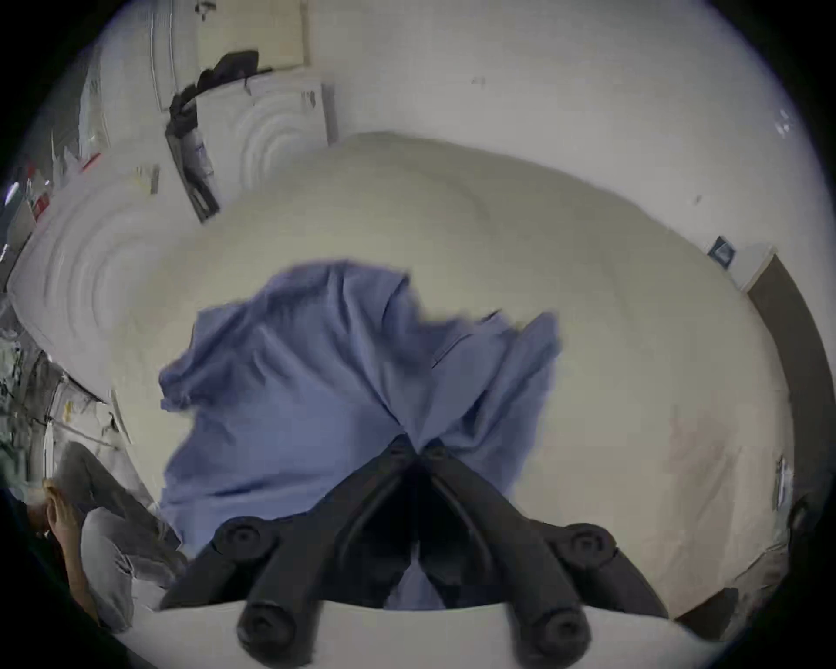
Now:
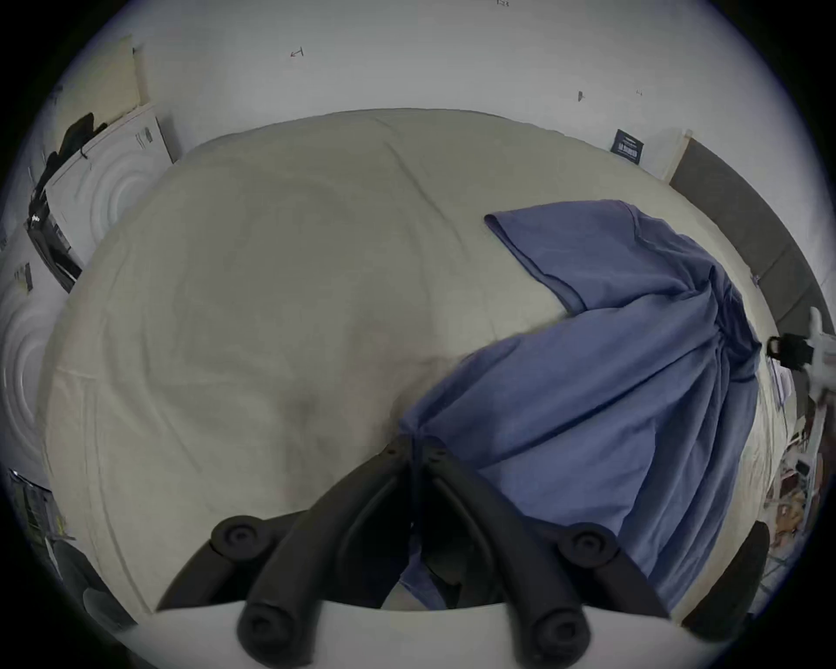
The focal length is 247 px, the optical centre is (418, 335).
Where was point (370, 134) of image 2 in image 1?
[562, 212]
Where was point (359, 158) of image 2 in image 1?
[573, 246]
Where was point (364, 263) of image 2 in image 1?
[607, 347]
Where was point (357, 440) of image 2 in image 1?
[613, 435]
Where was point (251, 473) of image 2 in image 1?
[570, 447]
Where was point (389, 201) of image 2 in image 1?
[607, 303]
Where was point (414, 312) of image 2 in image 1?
[629, 382]
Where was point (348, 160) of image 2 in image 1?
[566, 244]
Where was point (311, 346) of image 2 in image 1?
[594, 387]
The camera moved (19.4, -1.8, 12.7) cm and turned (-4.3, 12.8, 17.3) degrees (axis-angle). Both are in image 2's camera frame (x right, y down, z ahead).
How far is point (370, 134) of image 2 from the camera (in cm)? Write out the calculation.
Match in image 1: (562, 212)
Lens distortion: too large to triangulate
Depth by eye ~ 32.2 cm
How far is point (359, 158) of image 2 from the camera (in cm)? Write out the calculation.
Match in image 1: (573, 246)
Lens distortion: too large to triangulate
Depth by eye ~ 25.2 cm
